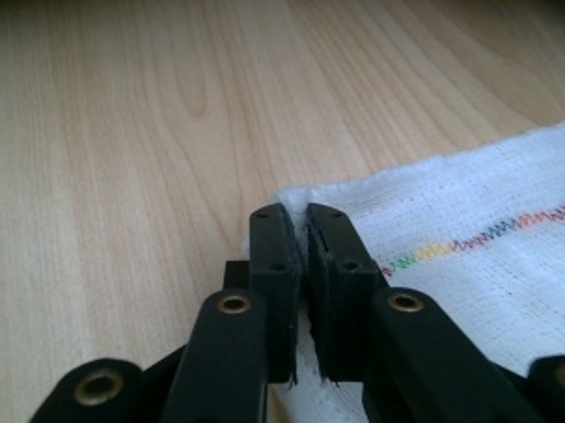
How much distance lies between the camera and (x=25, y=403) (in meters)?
0.093

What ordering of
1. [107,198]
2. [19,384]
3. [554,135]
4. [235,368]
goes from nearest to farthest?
[235,368], [19,384], [107,198], [554,135]

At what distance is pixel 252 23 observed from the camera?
0.510ft

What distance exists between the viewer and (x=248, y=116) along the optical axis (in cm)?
13.7

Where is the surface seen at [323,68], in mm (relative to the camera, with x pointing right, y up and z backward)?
(15, 53, -151)

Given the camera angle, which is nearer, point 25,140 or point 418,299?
point 418,299

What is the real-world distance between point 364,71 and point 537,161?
0.065 metres

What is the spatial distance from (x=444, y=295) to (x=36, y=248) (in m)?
0.107

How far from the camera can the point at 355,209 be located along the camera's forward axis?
110 mm

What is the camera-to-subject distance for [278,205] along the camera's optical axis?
110 mm

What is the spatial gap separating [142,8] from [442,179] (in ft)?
0.410

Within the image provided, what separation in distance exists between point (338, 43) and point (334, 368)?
0.124 meters

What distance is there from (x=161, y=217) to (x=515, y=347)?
0.095 m

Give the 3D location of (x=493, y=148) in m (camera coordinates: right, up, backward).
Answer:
(0.068, 0.021, -0.134)

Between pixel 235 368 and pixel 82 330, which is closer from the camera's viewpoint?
pixel 235 368

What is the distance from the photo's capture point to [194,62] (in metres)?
0.143

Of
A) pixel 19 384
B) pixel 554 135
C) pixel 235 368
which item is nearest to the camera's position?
pixel 235 368

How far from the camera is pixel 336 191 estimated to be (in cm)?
11.5

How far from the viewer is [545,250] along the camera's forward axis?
0.105 meters

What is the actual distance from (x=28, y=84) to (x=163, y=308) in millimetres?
89

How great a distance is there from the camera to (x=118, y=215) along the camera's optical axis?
0.379ft

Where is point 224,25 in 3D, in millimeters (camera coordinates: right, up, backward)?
(-22, 71, -153)

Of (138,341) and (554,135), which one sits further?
(554,135)
